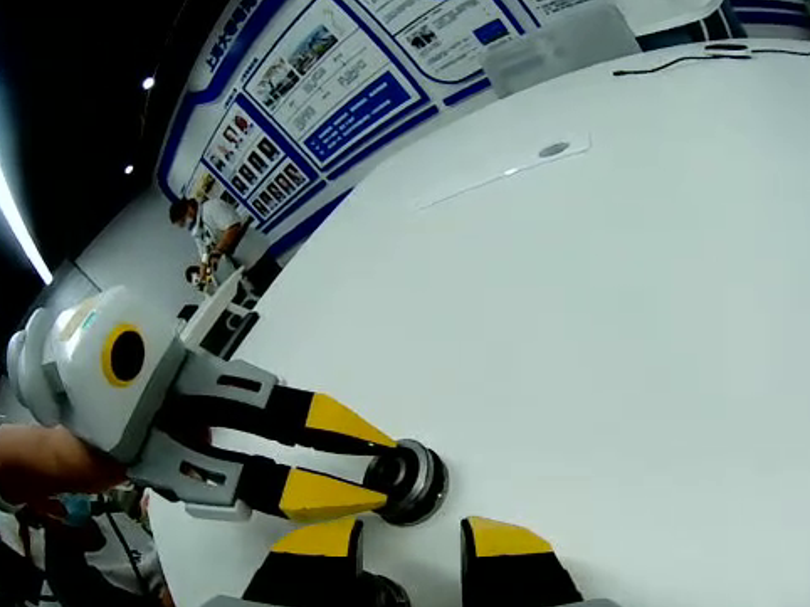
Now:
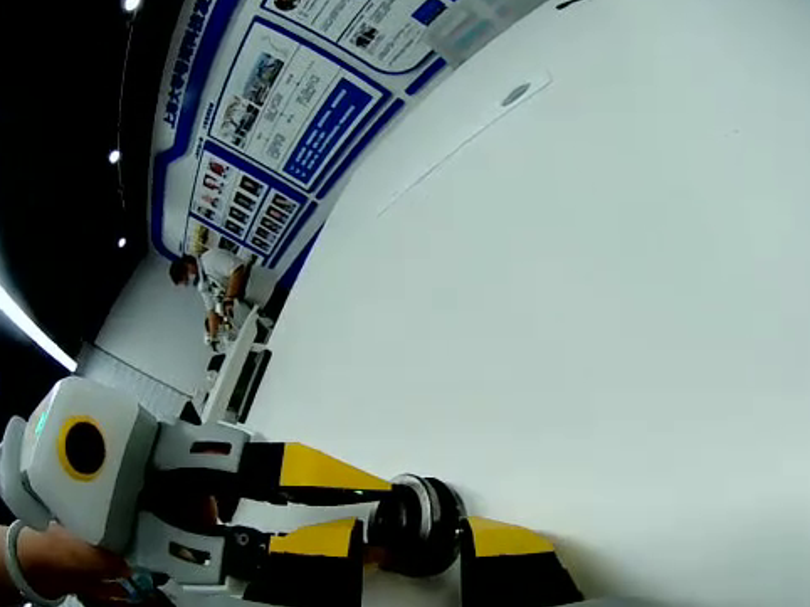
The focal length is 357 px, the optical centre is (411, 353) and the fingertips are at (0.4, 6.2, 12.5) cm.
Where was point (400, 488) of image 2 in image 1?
[404, 449]
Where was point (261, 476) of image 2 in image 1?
[285, 416]
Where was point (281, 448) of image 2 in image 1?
[310, 395]
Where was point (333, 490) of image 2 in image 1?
[350, 438]
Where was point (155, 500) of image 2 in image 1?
[168, 420]
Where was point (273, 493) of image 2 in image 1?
[288, 433]
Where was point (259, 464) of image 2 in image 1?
[280, 409]
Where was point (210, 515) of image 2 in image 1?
[208, 447]
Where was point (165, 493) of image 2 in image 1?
[175, 419]
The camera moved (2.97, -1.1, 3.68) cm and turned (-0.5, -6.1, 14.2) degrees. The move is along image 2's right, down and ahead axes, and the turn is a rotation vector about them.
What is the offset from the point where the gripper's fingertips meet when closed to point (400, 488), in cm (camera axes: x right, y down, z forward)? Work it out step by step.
In image 1: (404, 449)
Lens distortion: small
With the camera's turn undone = (404, 449) rotated by (0.5, 6.1, -14.2) degrees = (465, 440)
Parallax in x = 465 − 400 = 65 px
Pixels from centre = 465 − 411 = 54 px
Depth = (focal length × move right − pixels from centre × move ahead) / parallax = (357 × 2.97 − 54 × 3.68) / 65 = (1060.29 − 198.72) / 65 = 861.57 / 65 = 13.3 cm
Right of the camera ≈ -0.4 cm
Down from the camera ≈ 5.3 cm
From the fingertips = (right, down, depth) − fingertips = (-0.4, 5.3, 13.3) − (0.4, 6.2, 12.5) = (-0.8, -0.9, 0.8) cm
Between the fingers? maybe
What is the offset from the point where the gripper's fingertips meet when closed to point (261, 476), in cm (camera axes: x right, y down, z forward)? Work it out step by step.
In image 1: (285, 416)
Lens distortion: too large to triangulate
Depth by eye ≈ 13.5 cm
Right of the camera ≈ -6.4 cm
Down from the camera ≈ 5.2 cm
From the fingertips = (right, down, depth) − fingertips = (-6.4, 5.2, 13.5) − (0.4, 6.2, 12.5) = (-6.8, -1.0, 1.0) cm
Between the fingers? no
